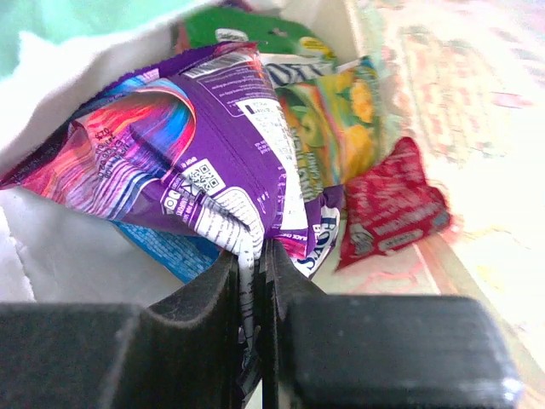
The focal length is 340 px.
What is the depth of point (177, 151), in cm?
11.1
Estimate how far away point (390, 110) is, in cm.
24.3
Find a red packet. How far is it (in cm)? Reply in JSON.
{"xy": [394, 208], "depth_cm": 22.7}
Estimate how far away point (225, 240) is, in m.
0.111
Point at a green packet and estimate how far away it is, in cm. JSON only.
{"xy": [216, 25], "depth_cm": 22.4}
